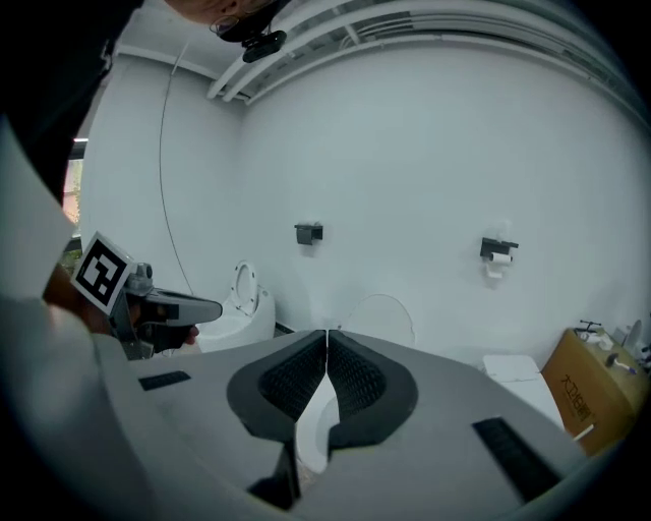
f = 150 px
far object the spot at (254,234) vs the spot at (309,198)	The spot at (254,234)
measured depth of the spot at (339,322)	1101 mm
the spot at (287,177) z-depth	1118 mm
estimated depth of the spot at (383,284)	886 mm
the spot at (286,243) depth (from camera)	1239 mm
